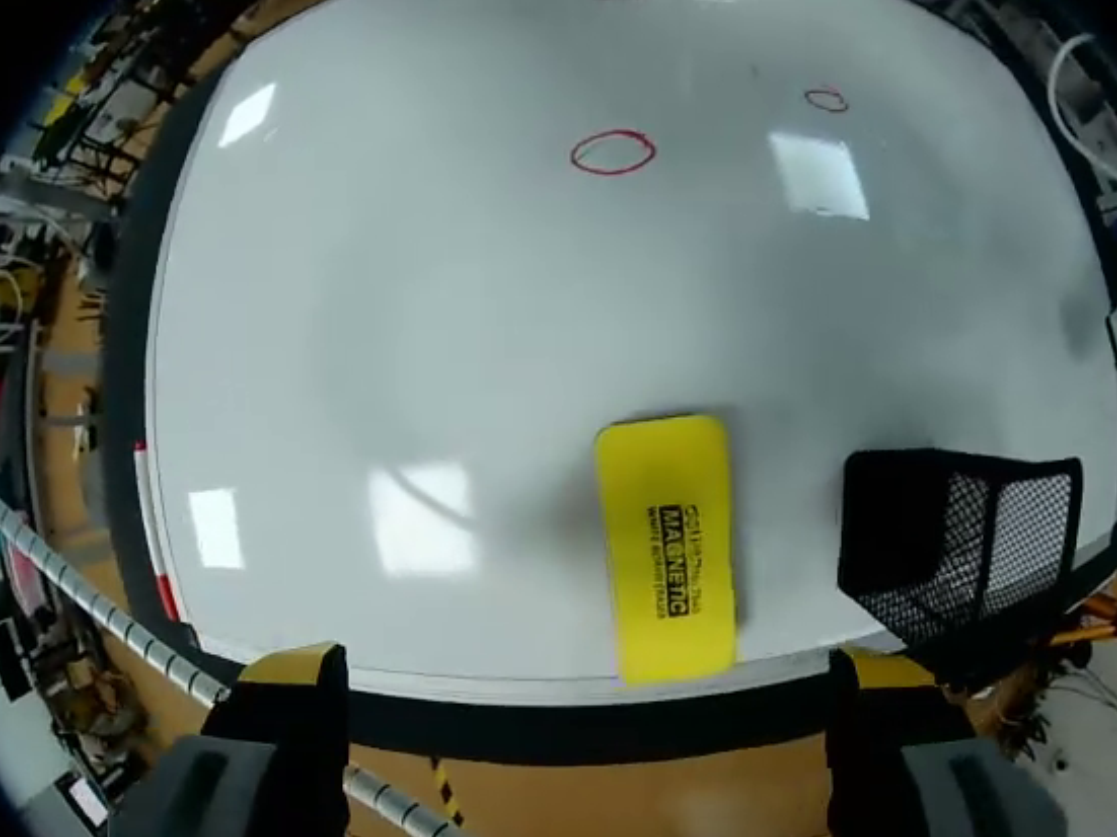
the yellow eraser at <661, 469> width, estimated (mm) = 48
